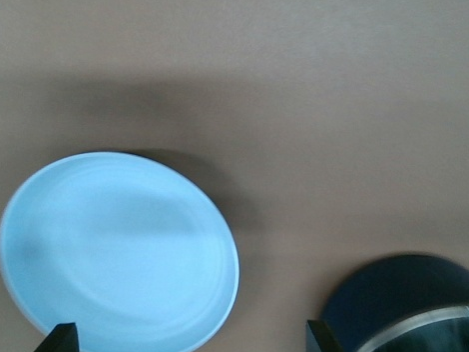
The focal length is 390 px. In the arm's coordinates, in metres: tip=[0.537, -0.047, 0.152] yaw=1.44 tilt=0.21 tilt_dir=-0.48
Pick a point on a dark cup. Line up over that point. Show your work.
Dark cup: pixel (415, 311)
Where the gripper would land: (215, 208)
Error right in the image ≈ 0.137 m
Error up in the image ≈ -0.053 m
Image right, in the arm's axes = (cos(yaw), sin(yaw)) = (cos(1.44), sin(1.44)) = (0.130, 0.991)
Image up, in the arm's axes = (-sin(yaw), cos(yaw)) = (-0.991, 0.130)
Move = error right × image right + error up × image up = 0.137 × (0.130, 0.991) + (-0.053) × (-0.991, 0.130) = (0.070, 0.129) m
Goal = tip + move = (0.537, -0.047) + (0.070, 0.129) = (0.607, 0.082) m
Distance to move = √(0.070² + 0.129²) = 0.147 m
Lined up before the move (within 0.02 m)? 0.147 ≥ 0.02, so no
